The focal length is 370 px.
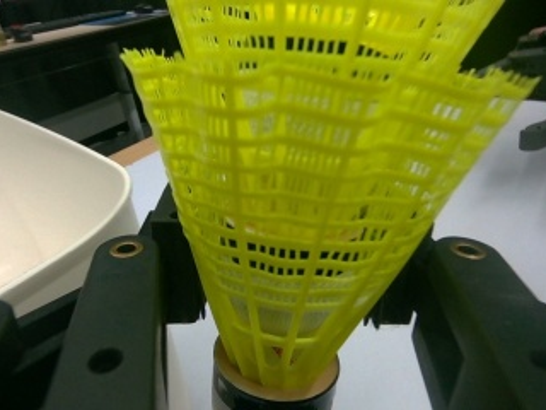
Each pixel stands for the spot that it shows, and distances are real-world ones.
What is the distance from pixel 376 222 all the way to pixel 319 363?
1.48 inches

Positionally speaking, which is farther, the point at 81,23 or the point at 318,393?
the point at 81,23

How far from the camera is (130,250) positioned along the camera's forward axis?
0.255 feet

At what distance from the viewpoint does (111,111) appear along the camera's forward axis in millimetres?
1806

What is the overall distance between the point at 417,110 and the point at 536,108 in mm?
611

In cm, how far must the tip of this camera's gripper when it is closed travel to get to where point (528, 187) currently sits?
36.3

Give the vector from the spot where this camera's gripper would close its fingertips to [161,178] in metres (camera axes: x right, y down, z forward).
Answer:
(-0.137, -0.034, 0.327)

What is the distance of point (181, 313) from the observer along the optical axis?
0.296ft

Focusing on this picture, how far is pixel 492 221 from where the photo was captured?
33.3 cm

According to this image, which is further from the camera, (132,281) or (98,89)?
(98,89)

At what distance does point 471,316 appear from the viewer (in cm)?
6.3

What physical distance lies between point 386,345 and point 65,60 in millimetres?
1807

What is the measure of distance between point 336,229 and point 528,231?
0.33 meters

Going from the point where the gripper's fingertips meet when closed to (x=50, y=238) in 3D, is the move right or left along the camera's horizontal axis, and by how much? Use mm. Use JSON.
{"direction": "left", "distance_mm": 163}

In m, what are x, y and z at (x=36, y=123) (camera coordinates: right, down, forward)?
(-1.031, -0.354, 1.545)

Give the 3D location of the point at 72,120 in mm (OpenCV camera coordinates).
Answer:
(-936, -394, 1666)

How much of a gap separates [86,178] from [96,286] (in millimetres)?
117

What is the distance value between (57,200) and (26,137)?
3.9 cm

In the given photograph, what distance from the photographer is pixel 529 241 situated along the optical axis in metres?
0.31

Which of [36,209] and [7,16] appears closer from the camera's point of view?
[36,209]

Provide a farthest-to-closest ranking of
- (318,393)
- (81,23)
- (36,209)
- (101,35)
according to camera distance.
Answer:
(81,23), (101,35), (36,209), (318,393)

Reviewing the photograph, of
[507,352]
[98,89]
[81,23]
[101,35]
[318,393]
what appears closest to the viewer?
[507,352]

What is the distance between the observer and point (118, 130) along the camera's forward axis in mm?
1872

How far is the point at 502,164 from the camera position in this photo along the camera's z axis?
1.370 feet

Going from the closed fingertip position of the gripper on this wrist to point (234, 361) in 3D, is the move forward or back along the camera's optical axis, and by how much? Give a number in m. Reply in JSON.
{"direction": "back", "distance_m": 0.026}

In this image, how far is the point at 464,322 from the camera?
2.55 inches

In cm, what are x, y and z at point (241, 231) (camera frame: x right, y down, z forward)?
(-0.5, 0.5, 6.3)
